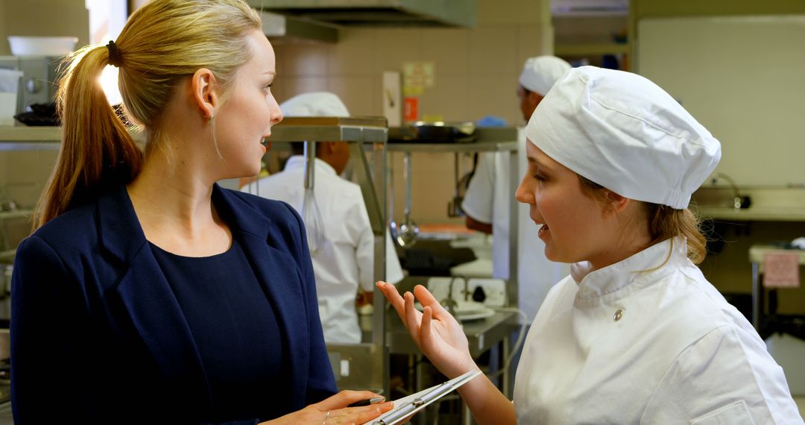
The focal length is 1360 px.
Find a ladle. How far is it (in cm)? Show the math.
Location: (408, 223)
Edge pixels: (408, 152), (408, 246)
Apparent span = 246 - 152 = 94 px
Physical span ~ 29.8 cm
Depth = focal length * physical span / apparent span = 1360 * 29.8 / 94 = 431.1 cm
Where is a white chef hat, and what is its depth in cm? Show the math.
Location: (624, 135)
Edge pixels: (542, 101), (711, 172)
Apparent span = sqrt((711 - 542)**2 + (172 - 101)**2) = 183 px
Physical span ~ 30.5 cm
Depth = focal length * physical span / apparent span = 1360 * 30.5 / 183 = 226.7 cm
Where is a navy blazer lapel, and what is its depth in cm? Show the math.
Location: (150, 297)
Edge pixels: (104, 195), (200, 405)
Apparent span = sqrt((200 - 104)**2 + (405 - 195)**2) = 231 px
Physical span ~ 37.3 cm
Depth = focal length * physical span / apparent span = 1360 * 37.3 / 231 = 219.6 cm
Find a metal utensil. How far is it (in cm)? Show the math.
Location: (311, 203)
Edge pixels: (308, 142), (314, 254)
Apparent span = sqrt((314 - 308)**2 + (254 - 142)**2) = 112 px
Physical span ~ 27.6 cm
Depth = focal length * physical span / apparent span = 1360 * 27.6 / 112 = 335.1 cm
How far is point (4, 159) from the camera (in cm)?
400.1
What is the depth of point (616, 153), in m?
2.259
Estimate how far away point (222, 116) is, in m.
2.276
